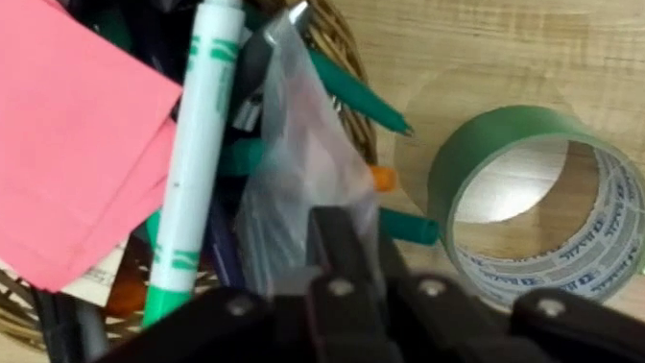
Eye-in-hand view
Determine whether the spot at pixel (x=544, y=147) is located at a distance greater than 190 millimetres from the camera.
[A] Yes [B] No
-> A
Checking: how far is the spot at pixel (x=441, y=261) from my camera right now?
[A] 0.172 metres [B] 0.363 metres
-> B
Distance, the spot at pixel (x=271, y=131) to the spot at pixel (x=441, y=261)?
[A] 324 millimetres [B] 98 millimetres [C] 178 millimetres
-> C
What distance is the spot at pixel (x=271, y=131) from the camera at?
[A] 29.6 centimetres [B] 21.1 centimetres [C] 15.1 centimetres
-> B
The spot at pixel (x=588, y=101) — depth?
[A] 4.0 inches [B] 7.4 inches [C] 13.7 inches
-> C
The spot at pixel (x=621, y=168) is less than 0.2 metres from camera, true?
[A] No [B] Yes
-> A
